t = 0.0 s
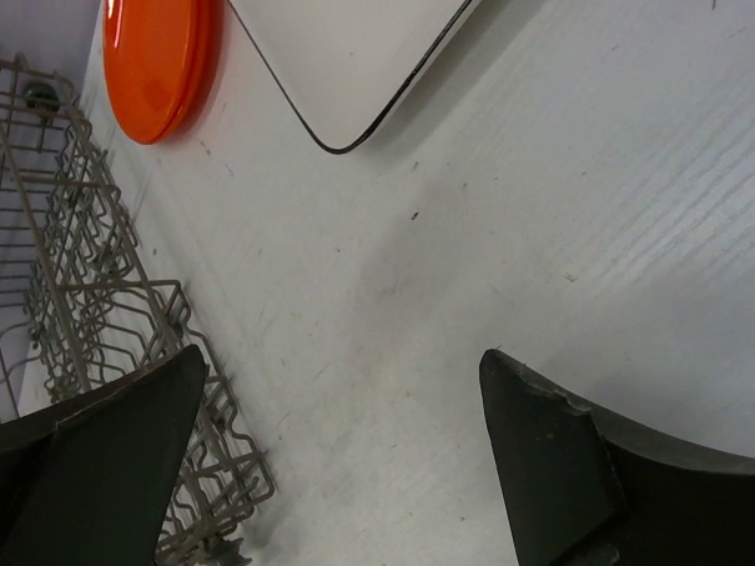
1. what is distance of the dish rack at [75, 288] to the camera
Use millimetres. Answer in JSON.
{"estimate_mm": 306}
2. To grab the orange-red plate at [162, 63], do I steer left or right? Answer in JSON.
{"estimate": "left"}
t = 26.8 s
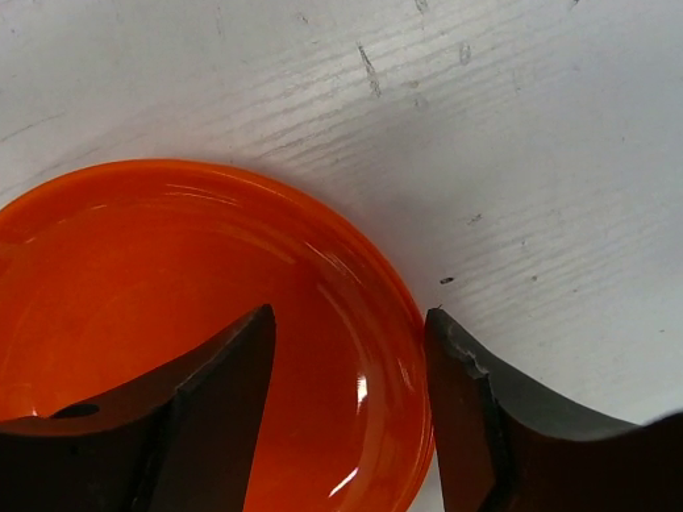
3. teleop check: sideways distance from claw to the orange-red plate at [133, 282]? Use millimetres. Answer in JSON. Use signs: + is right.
{"right_mm": -68}
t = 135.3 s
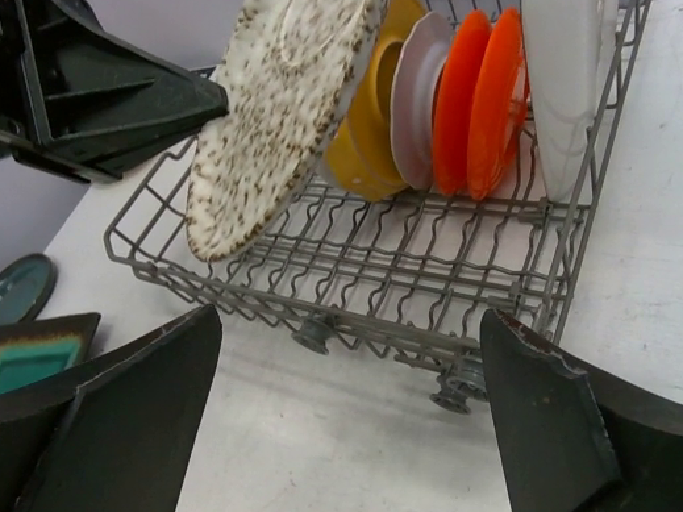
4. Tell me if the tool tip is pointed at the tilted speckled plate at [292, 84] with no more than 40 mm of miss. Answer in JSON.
{"estimate": true}
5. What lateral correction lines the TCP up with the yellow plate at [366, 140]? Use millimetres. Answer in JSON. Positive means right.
{"right_mm": 2}
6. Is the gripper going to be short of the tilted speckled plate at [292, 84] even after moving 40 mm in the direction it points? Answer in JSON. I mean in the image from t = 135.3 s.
{"estimate": true}
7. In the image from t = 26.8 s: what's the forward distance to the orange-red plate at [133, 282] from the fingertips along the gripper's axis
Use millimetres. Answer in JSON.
{"estimate_mm": 15}
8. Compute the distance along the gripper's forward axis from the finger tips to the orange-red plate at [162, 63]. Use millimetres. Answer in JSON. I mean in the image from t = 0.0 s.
{"estimate_mm": 264}
